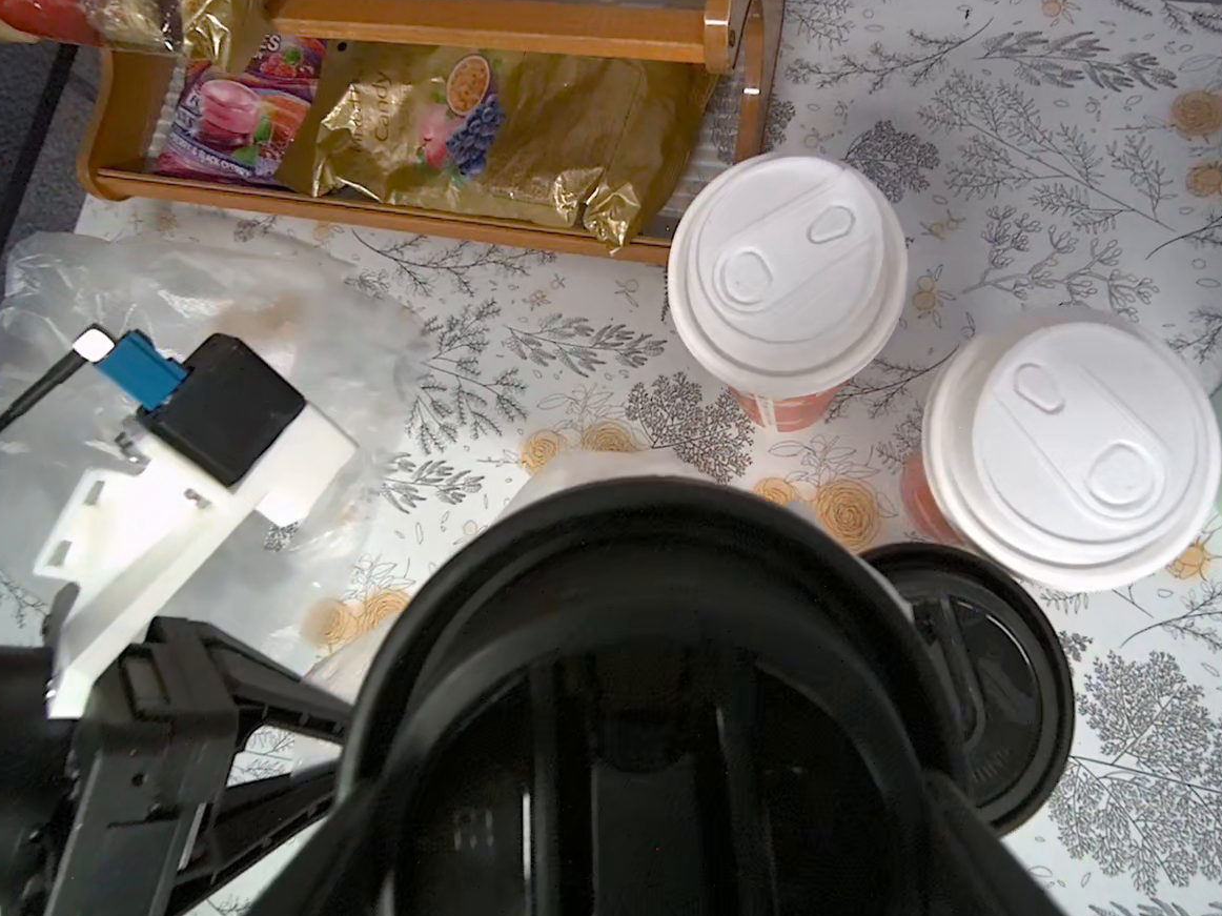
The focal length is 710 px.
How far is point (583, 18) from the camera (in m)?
0.321
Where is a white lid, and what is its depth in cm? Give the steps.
Location: (789, 266)
Edge pixels: (668, 276), (908, 276)
Apparent span = 908 - 668 = 240 px
Physical span ≈ 8.8 cm
Distance = focal length × physical span / apparent span = 710 × 8.8 / 240 = 26.0 cm
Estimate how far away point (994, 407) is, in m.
0.235
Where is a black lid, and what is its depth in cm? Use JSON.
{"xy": [984, 630], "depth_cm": 22.3}
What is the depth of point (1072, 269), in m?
0.413
